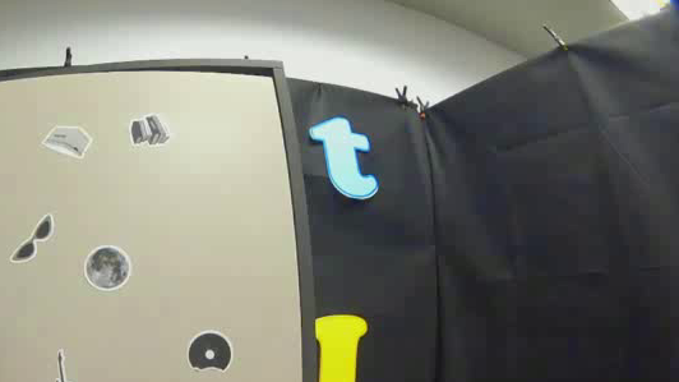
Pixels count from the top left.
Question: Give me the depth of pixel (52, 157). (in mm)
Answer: 360

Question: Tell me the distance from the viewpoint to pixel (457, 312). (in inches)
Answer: 36.9

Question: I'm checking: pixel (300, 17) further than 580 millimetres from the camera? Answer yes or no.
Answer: yes

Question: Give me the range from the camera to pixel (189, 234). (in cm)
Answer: 40.1

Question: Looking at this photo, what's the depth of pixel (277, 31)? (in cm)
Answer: 132.5

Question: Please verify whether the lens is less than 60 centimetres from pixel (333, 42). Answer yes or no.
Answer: no

